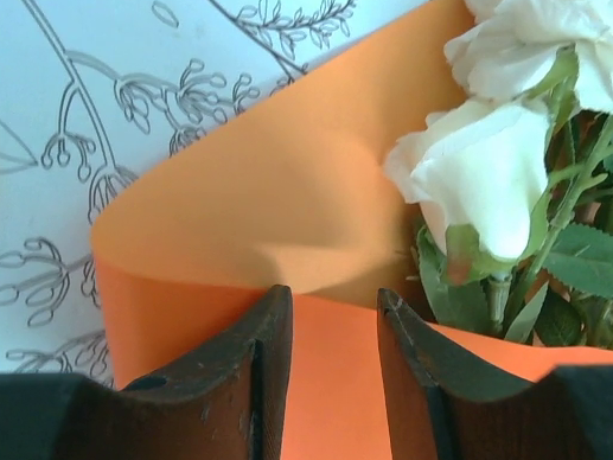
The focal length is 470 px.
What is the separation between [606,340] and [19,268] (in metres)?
0.229

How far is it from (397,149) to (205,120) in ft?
0.212

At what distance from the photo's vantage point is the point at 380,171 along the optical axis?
0.525ft

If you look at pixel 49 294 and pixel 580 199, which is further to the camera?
pixel 580 199

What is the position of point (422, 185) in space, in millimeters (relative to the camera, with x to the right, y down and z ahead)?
(37, -14, 145)

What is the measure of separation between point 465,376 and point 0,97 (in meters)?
0.106

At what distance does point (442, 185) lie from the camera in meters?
0.140

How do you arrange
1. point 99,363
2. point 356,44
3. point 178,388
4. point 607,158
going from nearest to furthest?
1. point 178,388
2. point 99,363
3. point 356,44
4. point 607,158

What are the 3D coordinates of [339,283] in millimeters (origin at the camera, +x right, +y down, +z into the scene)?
(12, 19, 161)

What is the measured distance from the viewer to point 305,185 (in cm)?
14.5

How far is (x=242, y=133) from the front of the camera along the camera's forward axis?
13.0 centimetres

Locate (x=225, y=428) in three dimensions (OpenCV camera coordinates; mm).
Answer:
(-12, 29, 68)

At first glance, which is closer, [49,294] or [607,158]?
[49,294]

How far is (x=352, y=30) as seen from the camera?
0.472 ft

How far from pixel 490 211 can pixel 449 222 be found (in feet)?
0.043

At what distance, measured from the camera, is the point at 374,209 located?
16.2 centimetres

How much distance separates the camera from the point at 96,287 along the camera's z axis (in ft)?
0.391

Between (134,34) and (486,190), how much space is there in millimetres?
103

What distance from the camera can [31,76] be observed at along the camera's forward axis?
101 millimetres

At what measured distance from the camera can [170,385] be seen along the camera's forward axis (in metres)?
0.074

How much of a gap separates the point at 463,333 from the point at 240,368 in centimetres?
9.8

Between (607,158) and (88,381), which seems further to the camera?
(607,158)

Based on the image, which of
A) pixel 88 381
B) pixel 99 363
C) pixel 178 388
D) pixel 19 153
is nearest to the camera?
pixel 88 381
